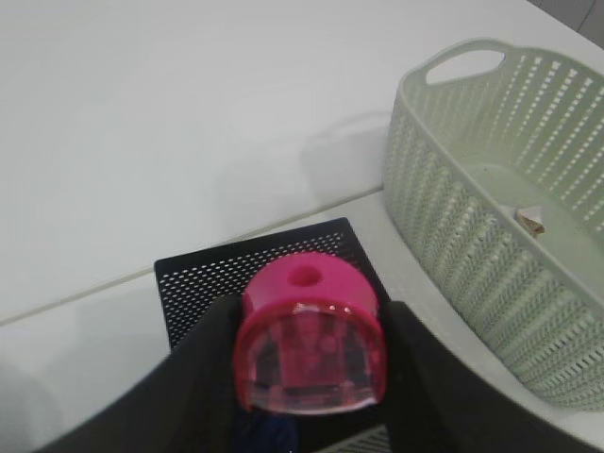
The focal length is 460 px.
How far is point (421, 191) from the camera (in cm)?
26.2
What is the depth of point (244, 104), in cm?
39.1
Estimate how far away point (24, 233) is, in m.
0.281
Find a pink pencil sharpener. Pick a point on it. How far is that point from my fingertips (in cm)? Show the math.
Where the fingertips would meet: at (311, 333), depth ≈ 12.0 cm
Pink pencil sharpener: at (309, 356), depth ≈ 10.3 cm
Ahead = object depth - fingertip depth = 10.3 - 12.0 = -1.7 cm
Right of the fingertips ≈ -0.1 cm
Down from the fingertips ≈ 0.0 cm
Total distance = sqrt(ahead^2 + right^2 + down^2) = sqrt((-1.7)^2 + (-0.1)^2 + 0.0^2) = 1.7 cm
